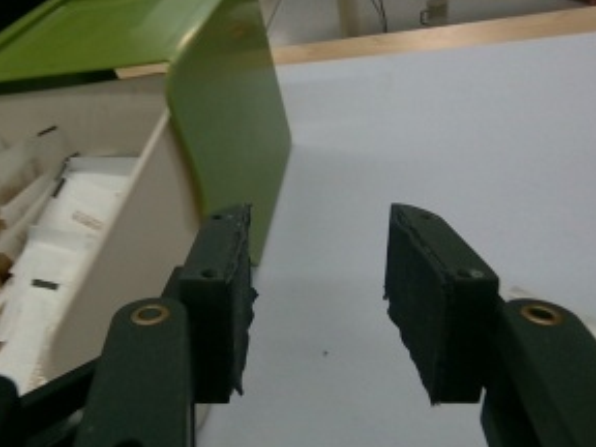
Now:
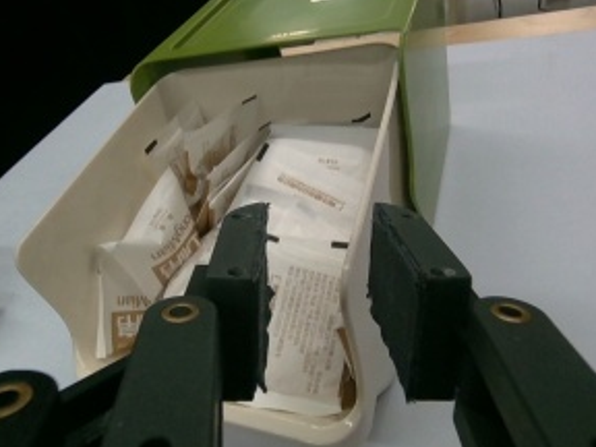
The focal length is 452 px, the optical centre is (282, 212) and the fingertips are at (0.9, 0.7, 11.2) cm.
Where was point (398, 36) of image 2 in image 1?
[169, 68]
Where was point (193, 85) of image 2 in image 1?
out of view
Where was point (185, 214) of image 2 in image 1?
out of view
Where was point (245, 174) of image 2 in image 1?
[39, 213]
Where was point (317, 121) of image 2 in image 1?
[125, 151]
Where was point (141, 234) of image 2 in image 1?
out of view
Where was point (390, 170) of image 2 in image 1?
[181, 199]
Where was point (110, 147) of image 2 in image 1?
out of view
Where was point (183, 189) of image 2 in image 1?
out of view
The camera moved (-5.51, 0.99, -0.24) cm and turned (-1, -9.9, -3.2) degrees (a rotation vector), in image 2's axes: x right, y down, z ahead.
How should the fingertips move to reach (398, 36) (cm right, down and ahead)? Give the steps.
Same point in image 1: (169, 68)
Lens distortion: small
Without the rotation = (169, 68) rotated by (1, 9.9, 3.2) degrees = (257, 59)
Disparity in x = 257 − 398 = -141 px
Pixels from centre = 257 − 282 = -25 px
Depth = (focal length × move right − pixels from centre × move ahead) ÷ disparity = (452 × (-5.51) − (-25) × (-0.24)) ÷ (-141) = (-2490.52 − 6) ÷ (-141) = -2496.52 ÷ (-141) = 17.7 cm
Right of the camera = (x − centre x) × depth ÷ focal length = (398 − 282) × 17.7 ÷ 452 = 4.5 cm
Down from the camera = (y − centre y) × depth ÷ focal length = (36 − 212) × 17.7 ÷ 452 = -6.9 cm
Offset = (right, down, depth) − fingertips = (4.5, -6.9, 17.7) − (0.9, 0.7, 11.2) = (3.6, -7.6, 6.5) cm
Between the fingers? no
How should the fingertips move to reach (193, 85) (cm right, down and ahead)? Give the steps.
Same point in image 1: out of view, so can't triangulate
Estimated depth ≈ 24.5 cm
Right of the camera = (x − centre x) × depth ÷ focal length = (193 − 282) × 24.5 ÷ 452 = -4.8 cm
Down from the camera = (y − centre y) × depth ÷ focal length = (85 − 212) × 24.5 ÷ 452 = -6.9 cm
Offset = (right, down, depth) − fingertips = (-4.8, -6.9, 24.5) − (0.9, 0.7, 11.2) = (-5.7, -7.6, 13.3) cm
Between the fingers? no
